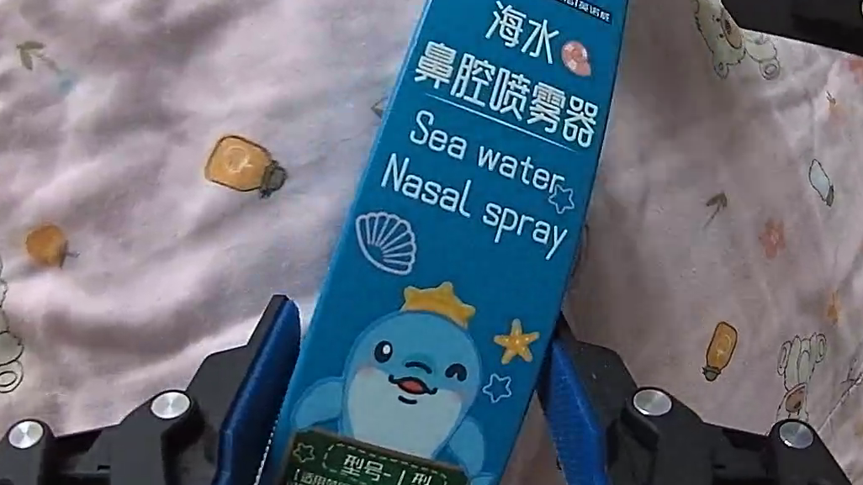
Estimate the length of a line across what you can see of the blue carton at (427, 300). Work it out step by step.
Real span ≈ 4.5 cm
Opposite edges: (330, 266), (546, 343)
Span in pixels = √((546 − 330)² + (343 − 266)²) = 229 px
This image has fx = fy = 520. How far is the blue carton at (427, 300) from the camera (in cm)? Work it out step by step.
Distance = focal length × real span / span in pixels = 520 × 4.5 / 229 = 10.2 cm
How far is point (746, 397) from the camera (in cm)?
17.1
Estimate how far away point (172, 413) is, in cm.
7.1
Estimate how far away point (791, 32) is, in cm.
8.9
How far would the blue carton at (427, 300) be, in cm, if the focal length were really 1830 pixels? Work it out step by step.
Distance = focal length × real span / span in pixels = 1830 × 4.5 / 229 = 36.0 cm
